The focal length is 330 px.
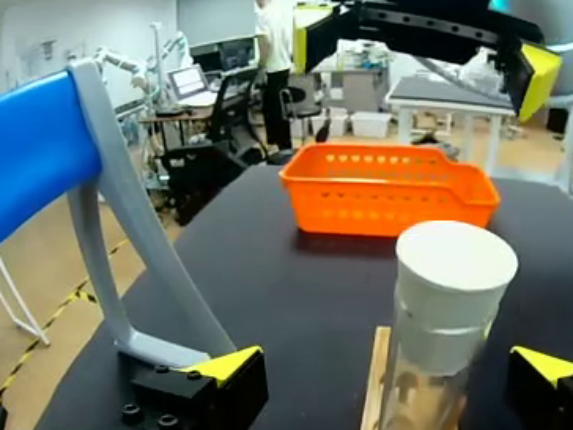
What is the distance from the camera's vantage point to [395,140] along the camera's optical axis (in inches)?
130.05

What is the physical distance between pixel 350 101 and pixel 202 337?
375.4cm

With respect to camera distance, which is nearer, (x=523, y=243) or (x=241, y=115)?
(x=523, y=243)

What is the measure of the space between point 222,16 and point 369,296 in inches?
239.91

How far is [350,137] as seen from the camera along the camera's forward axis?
3.535 metres

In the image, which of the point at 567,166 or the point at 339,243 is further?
the point at 567,166

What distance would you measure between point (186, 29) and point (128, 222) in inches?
257.79

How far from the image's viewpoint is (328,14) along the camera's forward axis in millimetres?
171

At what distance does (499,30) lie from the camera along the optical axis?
0.152m

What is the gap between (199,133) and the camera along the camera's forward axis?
2.937 m

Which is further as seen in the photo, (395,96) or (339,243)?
(395,96)

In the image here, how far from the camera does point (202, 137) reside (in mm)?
2865

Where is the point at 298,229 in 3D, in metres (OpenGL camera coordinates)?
(0.017, -0.021, -0.491)

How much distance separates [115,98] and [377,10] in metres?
5.440

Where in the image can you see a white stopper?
(452, 274)

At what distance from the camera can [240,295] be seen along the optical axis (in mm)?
380

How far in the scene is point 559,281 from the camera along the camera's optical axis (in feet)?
0.994

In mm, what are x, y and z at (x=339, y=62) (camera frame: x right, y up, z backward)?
(541, 1850, -3722)
